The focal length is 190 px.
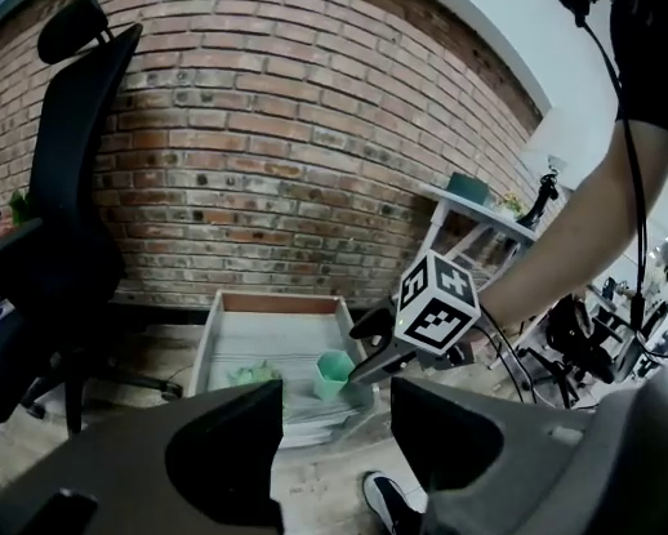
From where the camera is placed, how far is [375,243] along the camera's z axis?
0.809m

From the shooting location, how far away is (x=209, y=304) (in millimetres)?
742

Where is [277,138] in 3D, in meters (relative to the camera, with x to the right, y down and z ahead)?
(-0.165, -0.380, 0.515)

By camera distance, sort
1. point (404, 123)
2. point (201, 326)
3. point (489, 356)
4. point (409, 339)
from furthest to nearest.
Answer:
1. point (489, 356)
2. point (201, 326)
3. point (404, 123)
4. point (409, 339)

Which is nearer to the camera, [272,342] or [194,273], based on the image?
[272,342]

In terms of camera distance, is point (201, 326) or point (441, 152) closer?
point (441, 152)

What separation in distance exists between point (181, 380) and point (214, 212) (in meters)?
0.608

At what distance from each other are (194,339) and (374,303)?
0.880 m

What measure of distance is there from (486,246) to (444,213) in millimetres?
752

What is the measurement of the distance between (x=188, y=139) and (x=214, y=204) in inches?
8.23

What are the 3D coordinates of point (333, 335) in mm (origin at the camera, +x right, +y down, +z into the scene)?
(-2, 177, 487)

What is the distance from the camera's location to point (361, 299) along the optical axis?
0.978 meters

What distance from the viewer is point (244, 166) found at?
53.1 cm

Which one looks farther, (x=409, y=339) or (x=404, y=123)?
(x=404, y=123)

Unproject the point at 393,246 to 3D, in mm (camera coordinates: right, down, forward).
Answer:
(265, -94, 848)

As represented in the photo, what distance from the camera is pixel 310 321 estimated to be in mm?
509

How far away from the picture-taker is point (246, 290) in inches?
29.94

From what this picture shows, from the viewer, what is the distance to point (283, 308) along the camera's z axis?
501 millimetres

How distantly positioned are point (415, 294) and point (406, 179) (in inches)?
25.65

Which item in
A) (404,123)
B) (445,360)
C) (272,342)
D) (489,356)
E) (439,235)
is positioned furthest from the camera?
(489,356)

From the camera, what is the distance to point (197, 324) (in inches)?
29.69

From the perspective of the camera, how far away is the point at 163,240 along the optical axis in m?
0.555

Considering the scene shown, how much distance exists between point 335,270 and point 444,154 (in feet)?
2.152
